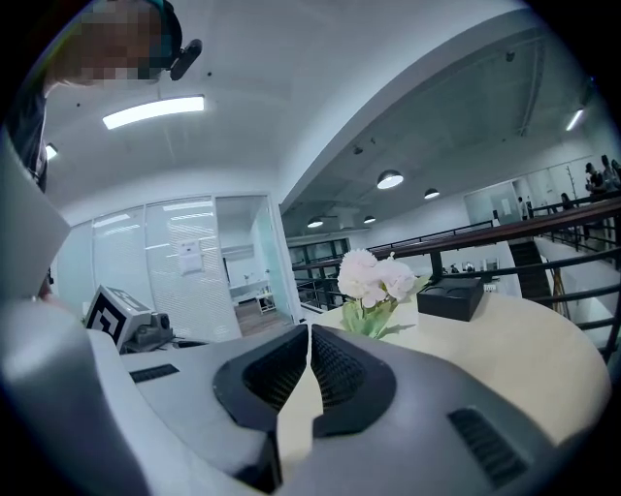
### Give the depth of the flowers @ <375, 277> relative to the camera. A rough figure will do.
Estimated at 0.2 m.

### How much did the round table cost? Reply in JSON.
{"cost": null, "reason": "can't tell from the photo"}

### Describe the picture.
A wide-angle view over a grey and black gripper shows a round, pale table with light pink flowers and a black box, beside a railing in a bright office with glass partitions, with a person at the upper left.

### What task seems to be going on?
The gripper seems to be reaching toward the things on the table, perhaps to handle the flowers.

